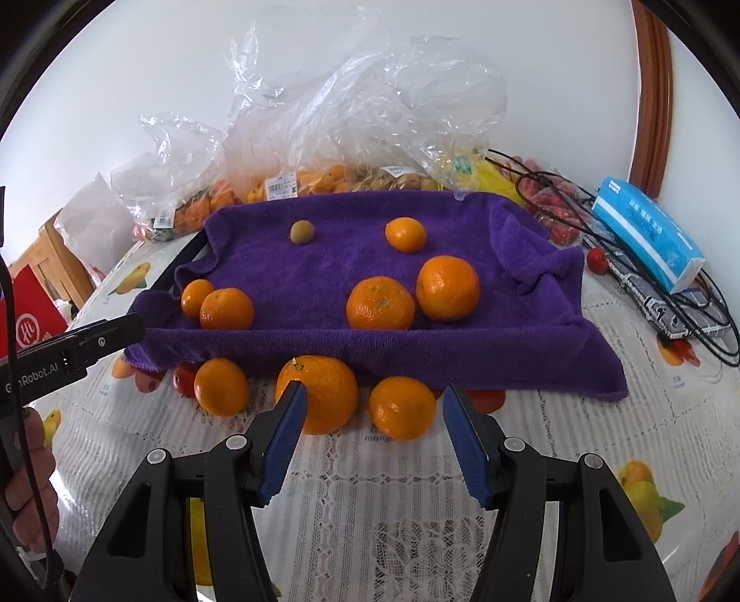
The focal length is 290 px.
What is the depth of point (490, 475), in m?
0.07
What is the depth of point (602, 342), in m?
0.14
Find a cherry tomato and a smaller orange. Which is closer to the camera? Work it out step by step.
Cherry tomato: at (597, 260), depth ≈ 22.5 cm
Smaller orange: at (401, 408), depth ≈ 12.8 cm
Compare the depths: 12.8 < 22.5
Answer: smaller orange
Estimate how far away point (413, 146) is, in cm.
27.2
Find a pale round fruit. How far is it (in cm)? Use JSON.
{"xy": [302, 232], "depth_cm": 26.8}
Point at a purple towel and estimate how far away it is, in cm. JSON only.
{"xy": [324, 260], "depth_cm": 25.4}
